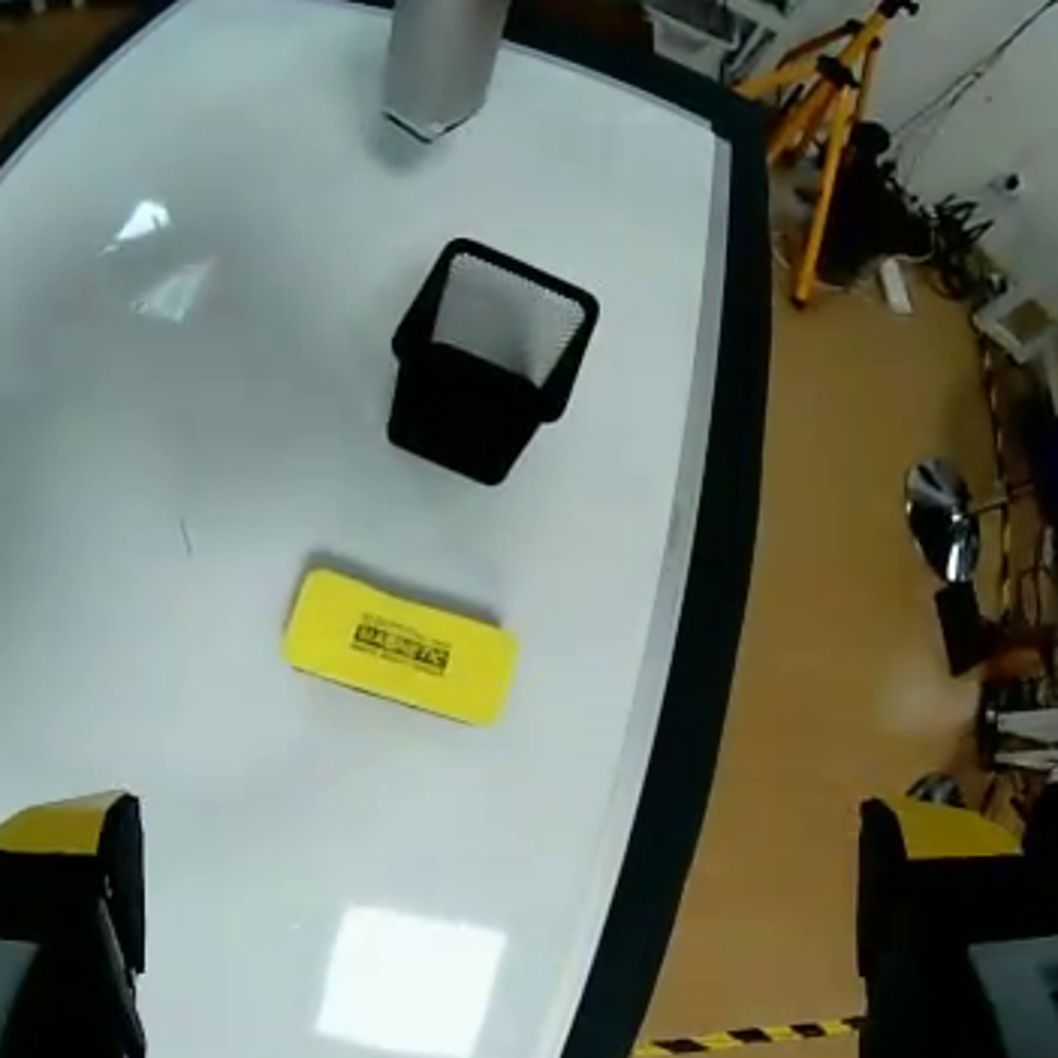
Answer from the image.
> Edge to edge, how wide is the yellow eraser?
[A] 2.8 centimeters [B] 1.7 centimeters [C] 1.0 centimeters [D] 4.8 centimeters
D
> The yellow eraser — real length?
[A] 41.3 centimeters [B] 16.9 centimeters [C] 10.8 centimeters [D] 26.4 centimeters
C
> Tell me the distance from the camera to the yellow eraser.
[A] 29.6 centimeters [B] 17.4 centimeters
A
